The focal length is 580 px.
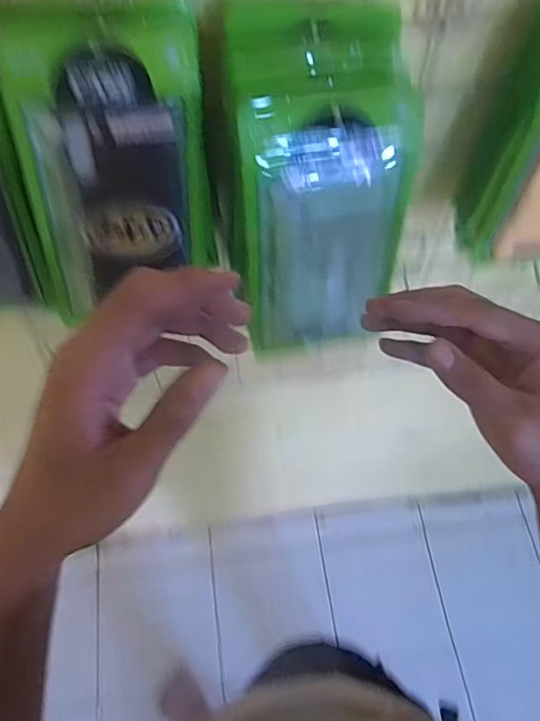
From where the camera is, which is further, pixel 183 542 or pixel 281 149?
pixel 183 542

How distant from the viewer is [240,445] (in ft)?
5.170

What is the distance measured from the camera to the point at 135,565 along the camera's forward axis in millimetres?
1453

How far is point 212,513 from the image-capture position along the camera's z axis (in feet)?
5.013

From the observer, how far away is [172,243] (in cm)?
41.9

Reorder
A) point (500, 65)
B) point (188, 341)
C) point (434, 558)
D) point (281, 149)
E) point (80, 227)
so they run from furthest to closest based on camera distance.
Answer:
point (434, 558), point (500, 65), point (80, 227), point (281, 149), point (188, 341)

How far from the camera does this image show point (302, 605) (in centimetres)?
147.7

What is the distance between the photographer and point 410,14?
1.328 feet

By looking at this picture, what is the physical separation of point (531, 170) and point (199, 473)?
1.243 meters

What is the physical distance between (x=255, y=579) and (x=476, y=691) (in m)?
0.603

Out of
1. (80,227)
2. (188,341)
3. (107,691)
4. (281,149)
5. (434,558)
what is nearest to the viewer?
(188,341)

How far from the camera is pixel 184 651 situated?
1378 millimetres

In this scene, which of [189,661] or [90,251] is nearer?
[90,251]

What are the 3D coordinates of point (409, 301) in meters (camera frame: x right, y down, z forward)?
(0.078, -0.033, 0.322)

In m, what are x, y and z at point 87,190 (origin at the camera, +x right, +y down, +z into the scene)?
(-0.121, -0.113, 0.380)

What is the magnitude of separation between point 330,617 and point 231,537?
32.3 centimetres

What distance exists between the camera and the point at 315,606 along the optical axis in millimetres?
1478

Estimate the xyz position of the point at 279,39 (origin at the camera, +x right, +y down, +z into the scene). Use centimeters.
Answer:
(0.6, -20.0, 35.9)

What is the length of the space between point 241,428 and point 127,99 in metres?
1.281

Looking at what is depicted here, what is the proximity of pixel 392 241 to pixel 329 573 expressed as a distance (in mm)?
1333

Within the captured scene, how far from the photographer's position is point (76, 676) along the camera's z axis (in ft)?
4.458

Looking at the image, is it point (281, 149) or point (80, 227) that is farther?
point (80, 227)

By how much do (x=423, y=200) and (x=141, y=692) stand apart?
1294 millimetres
